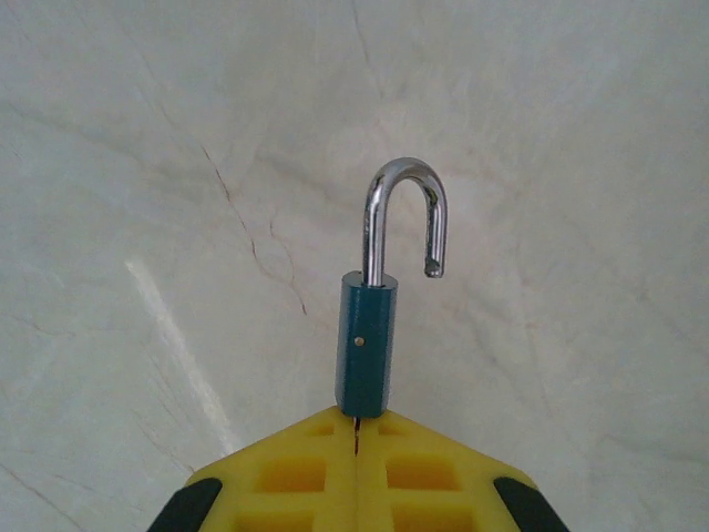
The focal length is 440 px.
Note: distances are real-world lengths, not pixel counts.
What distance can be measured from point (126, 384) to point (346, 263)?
8.8 centimetres

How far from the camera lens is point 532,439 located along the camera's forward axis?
5.58 inches

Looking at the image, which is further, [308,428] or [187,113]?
[187,113]

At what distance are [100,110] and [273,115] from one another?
0.068 m

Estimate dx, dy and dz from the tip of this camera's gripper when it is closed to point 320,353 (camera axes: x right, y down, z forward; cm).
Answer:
(-1.1, -0.6, 5.7)

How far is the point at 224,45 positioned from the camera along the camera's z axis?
166 mm

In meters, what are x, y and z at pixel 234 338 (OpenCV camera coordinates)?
(-0.040, 0.025, 0.152)

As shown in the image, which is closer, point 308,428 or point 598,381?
point 308,428

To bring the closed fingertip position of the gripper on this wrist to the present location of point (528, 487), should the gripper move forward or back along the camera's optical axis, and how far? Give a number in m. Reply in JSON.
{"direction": "back", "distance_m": 0.032}

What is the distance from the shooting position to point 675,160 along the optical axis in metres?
0.150

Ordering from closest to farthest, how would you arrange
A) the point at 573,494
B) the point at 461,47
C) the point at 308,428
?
the point at 308,428 → the point at 573,494 → the point at 461,47

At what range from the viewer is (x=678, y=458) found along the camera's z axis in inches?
5.44

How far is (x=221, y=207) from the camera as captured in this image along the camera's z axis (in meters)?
0.158

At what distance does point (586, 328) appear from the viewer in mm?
145

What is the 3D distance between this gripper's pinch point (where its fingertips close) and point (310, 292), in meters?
0.067

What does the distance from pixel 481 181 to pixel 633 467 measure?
0.106 metres

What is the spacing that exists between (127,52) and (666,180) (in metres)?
0.204

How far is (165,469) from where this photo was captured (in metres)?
0.148

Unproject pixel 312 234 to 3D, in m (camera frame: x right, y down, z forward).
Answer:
(-0.013, -0.012, 0.155)

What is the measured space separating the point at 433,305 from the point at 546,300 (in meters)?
0.038

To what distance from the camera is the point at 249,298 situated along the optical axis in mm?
154

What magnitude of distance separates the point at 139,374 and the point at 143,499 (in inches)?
1.66

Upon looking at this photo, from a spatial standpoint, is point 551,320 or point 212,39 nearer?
point 551,320

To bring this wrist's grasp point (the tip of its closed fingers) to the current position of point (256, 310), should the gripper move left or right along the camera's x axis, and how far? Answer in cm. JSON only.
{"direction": "left", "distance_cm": 3.4}

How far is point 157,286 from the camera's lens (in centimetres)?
15.6

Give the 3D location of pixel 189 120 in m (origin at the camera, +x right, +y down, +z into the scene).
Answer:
(-0.060, -0.056, 0.164)

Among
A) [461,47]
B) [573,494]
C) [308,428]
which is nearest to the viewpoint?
[308,428]
